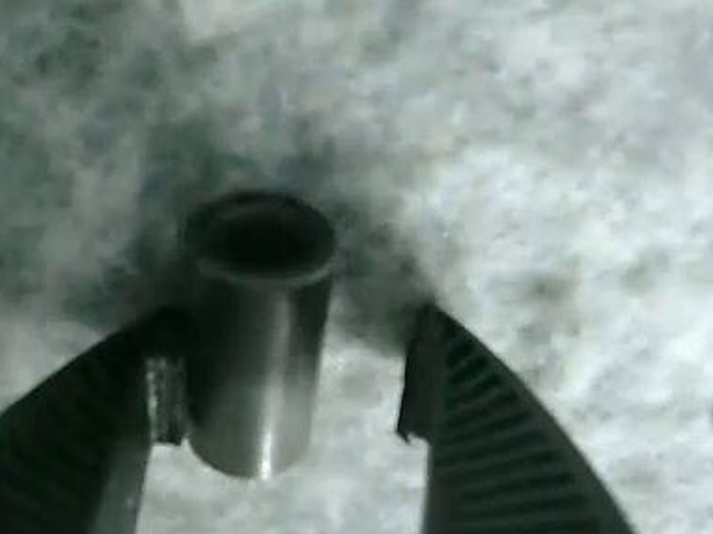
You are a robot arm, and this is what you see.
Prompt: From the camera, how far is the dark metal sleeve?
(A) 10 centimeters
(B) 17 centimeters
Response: (A) 10 centimeters

